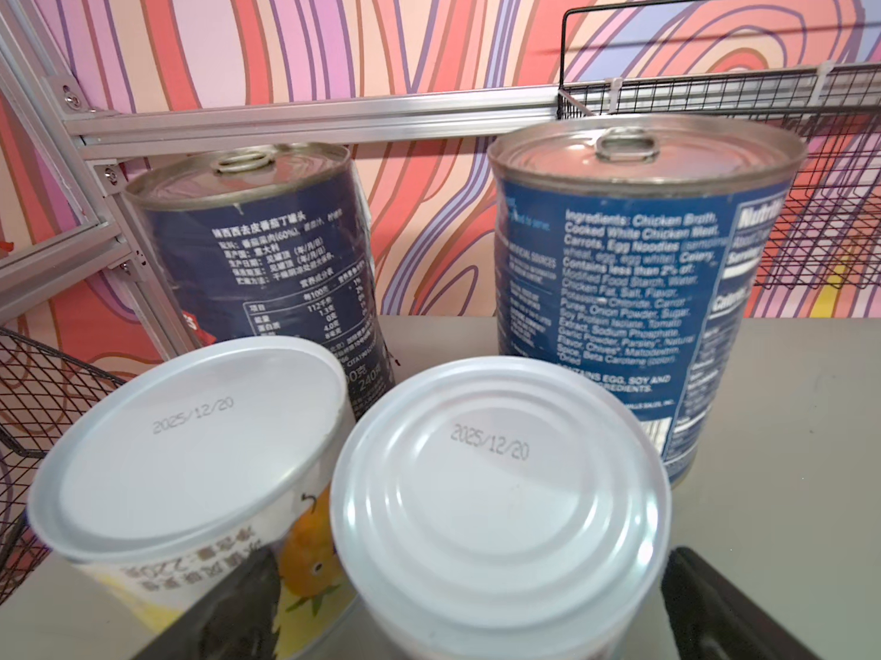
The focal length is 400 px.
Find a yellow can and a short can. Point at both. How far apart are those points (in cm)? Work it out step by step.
Yellow can: pixel (191, 441), depth ≈ 10.3 cm
Short can: pixel (500, 508), depth ≈ 8.4 cm
Difference in the image plane ≈ 8.0 cm
Depth difference = 10.3 − 8.4 = 1.9 cm
Straight-line distance = √(difference in the image plane² + depth difference²) = √(8.0² + 1.9²) = 8.2 cm
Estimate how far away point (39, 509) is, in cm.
8.9
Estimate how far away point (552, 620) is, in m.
0.07
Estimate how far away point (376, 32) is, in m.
0.33
